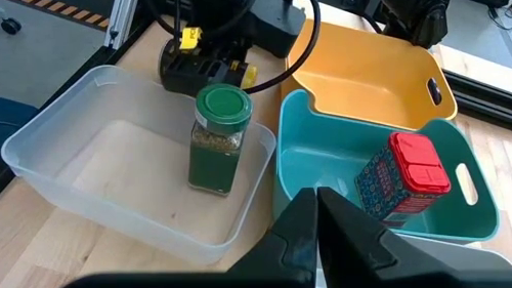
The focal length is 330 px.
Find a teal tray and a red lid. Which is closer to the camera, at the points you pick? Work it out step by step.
Teal tray: at (329, 144), depth ≈ 39.4 cm
Red lid: at (425, 175), depth ≈ 29.8 cm
Comparison: 29.8 < 39.4
Closer to the camera: red lid
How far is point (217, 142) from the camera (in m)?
0.27
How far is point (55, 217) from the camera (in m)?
0.28
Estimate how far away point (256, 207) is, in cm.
33.5
